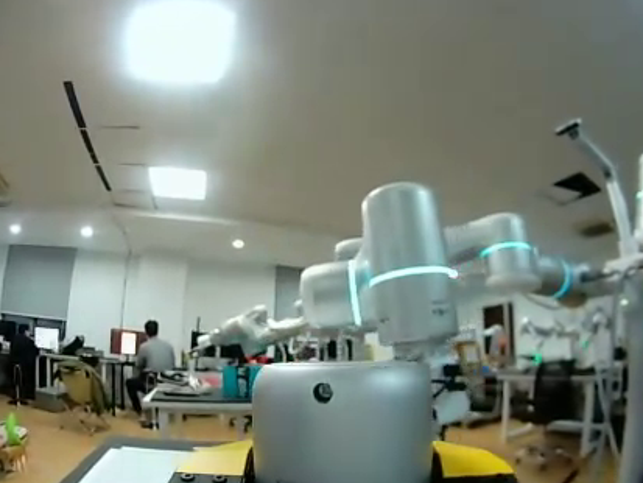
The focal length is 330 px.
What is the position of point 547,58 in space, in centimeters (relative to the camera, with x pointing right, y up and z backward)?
(131.6, 122.7, -145.8)

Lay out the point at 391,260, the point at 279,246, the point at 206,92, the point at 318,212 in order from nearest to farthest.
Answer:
the point at 391,260, the point at 206,92, the point at 318,212, the point at 279,246

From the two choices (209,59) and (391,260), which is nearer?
(391,260)

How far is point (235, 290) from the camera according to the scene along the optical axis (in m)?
4.872

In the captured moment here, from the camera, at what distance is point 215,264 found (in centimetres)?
490.4

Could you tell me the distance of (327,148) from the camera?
2.766 metres

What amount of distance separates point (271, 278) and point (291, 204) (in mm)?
1671

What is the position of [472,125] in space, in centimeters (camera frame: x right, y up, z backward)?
(112.0, 94.2, -225.2)

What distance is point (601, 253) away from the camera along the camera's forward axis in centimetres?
346.2

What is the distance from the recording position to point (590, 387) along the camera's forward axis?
6.066ft

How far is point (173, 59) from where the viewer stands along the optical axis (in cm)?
165.4

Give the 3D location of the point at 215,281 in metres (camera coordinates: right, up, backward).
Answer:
(-1.614, -0.559, -4.822)

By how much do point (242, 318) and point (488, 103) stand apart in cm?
213.8

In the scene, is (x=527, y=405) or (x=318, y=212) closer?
(x=527, y=405)

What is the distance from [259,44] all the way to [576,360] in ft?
11.082

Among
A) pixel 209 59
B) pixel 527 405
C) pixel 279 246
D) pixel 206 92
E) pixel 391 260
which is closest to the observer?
pixel 391 260

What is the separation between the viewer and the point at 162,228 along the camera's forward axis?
4137 mm

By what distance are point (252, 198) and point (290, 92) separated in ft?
5.578

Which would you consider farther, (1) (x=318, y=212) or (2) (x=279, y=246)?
(2) (x=279, y=246)

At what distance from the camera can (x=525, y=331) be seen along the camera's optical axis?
2998 mm

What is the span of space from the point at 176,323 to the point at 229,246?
1.373m

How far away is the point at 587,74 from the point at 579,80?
0.278 feet

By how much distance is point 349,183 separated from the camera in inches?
130.24
